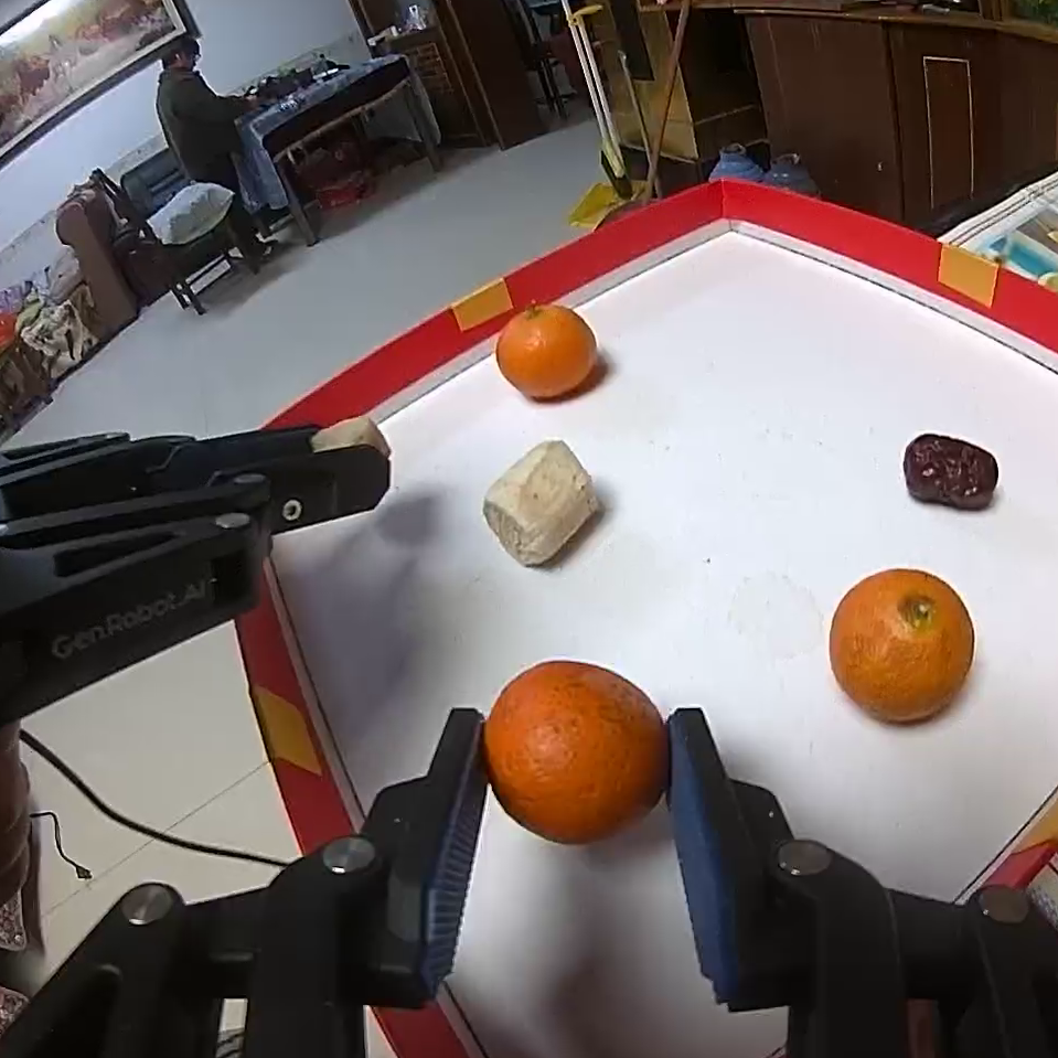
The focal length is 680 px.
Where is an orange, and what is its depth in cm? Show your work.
Pixel: (569, 737)
Edge pixels: (484, 752), (666, 752)
Span in the image = 666 - 484 = 182 px
Real span ≈ 3.0 cm
Depth = focal length × real span / span in the image = 680 × 3.0 / 182 = 11.2 cm
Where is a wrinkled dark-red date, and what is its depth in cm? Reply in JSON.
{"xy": [943, 468], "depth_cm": 15.3}
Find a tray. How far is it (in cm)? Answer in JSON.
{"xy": [778, 339], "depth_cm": 22.6}
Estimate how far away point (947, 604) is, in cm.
11.8
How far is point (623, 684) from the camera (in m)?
0.114
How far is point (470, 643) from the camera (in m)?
0.177
